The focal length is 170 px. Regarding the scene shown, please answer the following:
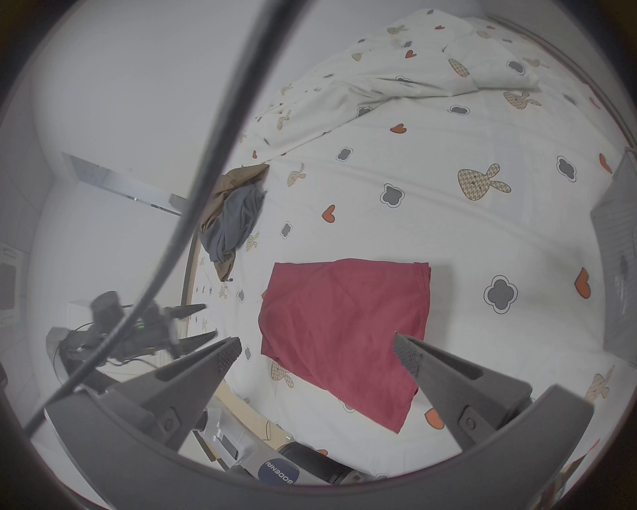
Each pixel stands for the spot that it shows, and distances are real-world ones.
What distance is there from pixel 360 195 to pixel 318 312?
9.44 inches

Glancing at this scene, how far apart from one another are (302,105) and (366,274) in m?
0.579

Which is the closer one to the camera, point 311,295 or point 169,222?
point 311,295

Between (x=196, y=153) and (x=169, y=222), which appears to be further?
(x=169, y=222)

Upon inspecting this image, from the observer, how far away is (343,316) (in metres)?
0.228

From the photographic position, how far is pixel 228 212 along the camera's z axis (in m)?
0.544

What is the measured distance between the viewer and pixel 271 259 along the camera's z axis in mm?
477

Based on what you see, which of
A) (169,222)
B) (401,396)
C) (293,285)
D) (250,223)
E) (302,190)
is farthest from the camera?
(169,222)

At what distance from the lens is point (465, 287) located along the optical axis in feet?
0.621

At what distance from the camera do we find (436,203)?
23.8 cm

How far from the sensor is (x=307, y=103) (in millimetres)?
434

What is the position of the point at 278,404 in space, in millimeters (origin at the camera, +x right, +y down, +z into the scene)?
(-98, 366, 338)

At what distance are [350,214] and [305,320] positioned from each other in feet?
0.716

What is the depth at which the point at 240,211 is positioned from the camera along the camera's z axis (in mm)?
547

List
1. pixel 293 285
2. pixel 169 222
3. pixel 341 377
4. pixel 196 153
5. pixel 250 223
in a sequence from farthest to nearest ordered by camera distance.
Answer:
pixel 169 222
pixel 196 153
pixel 250 223
pixel 293 285
pixel 341 377

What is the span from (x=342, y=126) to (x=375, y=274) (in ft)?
1.478

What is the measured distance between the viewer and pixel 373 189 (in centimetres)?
31.9

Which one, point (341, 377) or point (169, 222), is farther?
point (169, 222)

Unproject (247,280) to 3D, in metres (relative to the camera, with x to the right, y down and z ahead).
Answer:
(-0.232, 0.079, 0.536)

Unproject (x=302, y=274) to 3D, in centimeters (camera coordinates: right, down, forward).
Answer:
(-2.9, 3.6, 32.2)

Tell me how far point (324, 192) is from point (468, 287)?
350 mm

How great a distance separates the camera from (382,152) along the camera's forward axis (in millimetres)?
323

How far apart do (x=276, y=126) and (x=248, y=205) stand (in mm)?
337
